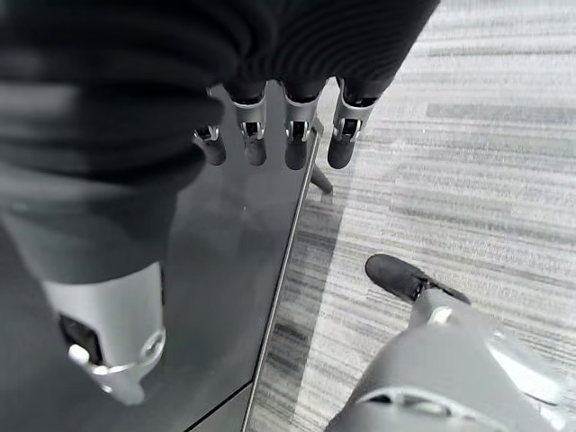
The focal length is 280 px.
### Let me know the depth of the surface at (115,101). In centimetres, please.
5.2

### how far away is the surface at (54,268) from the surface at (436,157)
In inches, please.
25.0

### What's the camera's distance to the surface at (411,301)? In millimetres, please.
535

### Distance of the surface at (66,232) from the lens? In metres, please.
0.059

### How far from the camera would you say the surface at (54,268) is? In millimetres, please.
65

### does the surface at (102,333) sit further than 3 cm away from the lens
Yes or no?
yes

